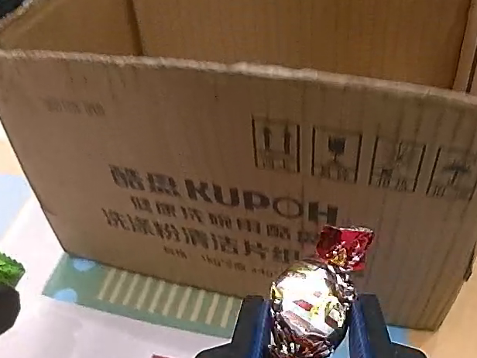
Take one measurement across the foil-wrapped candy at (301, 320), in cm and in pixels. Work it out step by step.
True size ≈ 1.9 cm
Edges: (270, 311), (344, 333)
Size in pixels = √((344 − 270)² + (333 − 311)²) = 77 px
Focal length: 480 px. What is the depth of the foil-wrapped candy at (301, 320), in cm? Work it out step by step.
Distance = focal length × true size ÷ size in pixels = 480 × 1.9 ÷ 77 = 11.8 cm
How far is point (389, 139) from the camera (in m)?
0.166
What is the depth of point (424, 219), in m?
0.189
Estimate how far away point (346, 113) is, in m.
0.162
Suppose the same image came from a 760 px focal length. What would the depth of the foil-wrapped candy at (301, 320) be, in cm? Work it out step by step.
Distance = focal length × true size ÷ size in pixels = 760 × 1.9 ÷ 77 = 18.8 cm
